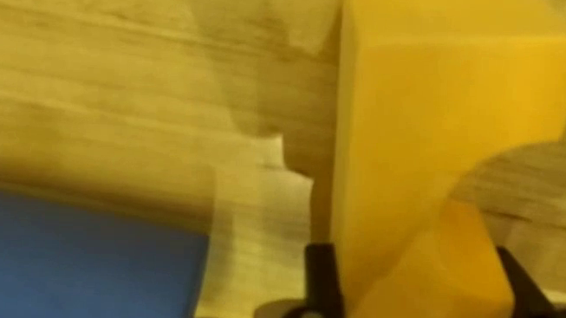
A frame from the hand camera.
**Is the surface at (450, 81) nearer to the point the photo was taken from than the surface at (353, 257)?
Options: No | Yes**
Yes

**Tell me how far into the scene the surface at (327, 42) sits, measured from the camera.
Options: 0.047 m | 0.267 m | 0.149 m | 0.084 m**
0.149 m

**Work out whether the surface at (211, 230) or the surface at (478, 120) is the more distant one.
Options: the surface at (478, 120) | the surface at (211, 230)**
the surface at (211, 230)

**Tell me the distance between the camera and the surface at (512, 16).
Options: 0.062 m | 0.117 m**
0.117 m

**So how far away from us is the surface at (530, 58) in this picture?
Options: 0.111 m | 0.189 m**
0.111 m

